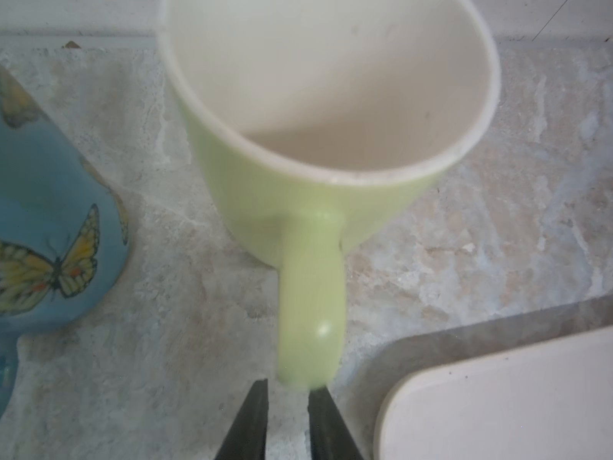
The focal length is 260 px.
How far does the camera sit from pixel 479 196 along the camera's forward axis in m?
0.19

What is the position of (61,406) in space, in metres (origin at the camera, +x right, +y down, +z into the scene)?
(-0.114, 0.076, 0.106)

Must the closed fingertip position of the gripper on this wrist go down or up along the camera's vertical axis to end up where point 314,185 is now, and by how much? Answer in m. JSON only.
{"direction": "up", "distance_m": 0.064}

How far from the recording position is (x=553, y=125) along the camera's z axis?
9.06 inches

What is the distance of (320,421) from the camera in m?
0.07

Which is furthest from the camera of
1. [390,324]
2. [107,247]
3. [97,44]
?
[97,44]

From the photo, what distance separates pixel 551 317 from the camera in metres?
0.17

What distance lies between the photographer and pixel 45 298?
0.09 metres

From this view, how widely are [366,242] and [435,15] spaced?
10.6 centimetres

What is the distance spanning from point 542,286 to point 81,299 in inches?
10.22

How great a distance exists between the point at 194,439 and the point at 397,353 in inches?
4.32

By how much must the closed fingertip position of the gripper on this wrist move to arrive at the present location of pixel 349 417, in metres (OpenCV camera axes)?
(0.029, 0.032, 0.035)

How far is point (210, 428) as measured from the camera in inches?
4.46

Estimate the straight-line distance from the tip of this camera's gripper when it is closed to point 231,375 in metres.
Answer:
0.05

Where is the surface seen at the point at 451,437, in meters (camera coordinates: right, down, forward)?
(0.072, 0.097, 0.128)

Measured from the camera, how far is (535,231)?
187 millimetres

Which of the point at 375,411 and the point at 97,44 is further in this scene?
the point at 97,44

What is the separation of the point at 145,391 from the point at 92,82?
19.2cm

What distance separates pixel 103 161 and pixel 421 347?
8.48 inches

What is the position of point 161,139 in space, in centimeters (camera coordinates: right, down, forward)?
(-9.6, -5.5, 16.5)

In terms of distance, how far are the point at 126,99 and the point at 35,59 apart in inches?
2.79

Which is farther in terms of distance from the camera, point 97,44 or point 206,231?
point 97,44

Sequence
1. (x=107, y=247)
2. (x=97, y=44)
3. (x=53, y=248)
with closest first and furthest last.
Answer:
(x=53, y=248) < (x=107, y=247) < (x=97, y=44)

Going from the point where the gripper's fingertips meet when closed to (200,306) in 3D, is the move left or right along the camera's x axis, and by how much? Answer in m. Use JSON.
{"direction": "left", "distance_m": 0.050}

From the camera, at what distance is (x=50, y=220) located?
0.267ft

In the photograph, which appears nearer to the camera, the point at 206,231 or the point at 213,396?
the point at 213,396

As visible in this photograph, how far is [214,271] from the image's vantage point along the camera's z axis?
0.14 meters
